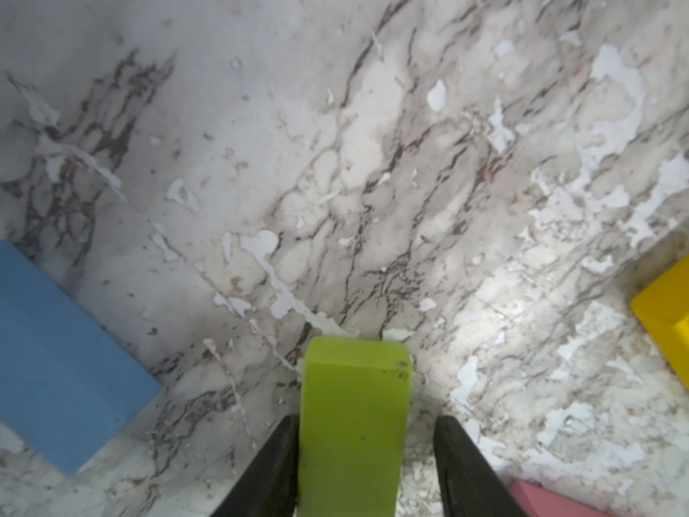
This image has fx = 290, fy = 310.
Operator: What distance is the matte lime-green block at (354, 380) from the camera at?
Robot: 0.075 m
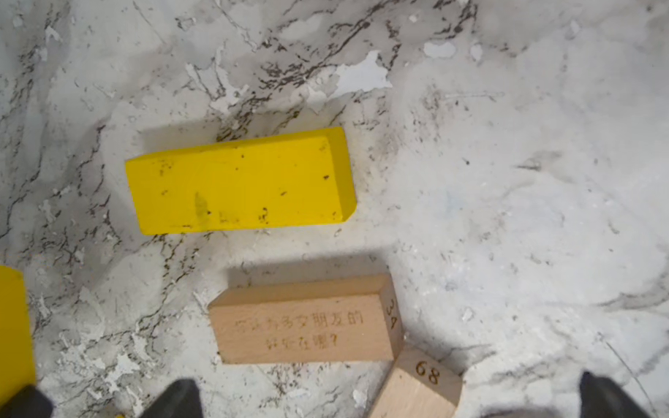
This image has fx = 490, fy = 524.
Operator: What distance is the spot at (584, 219) from the camera at?
Robot: 0.154 m
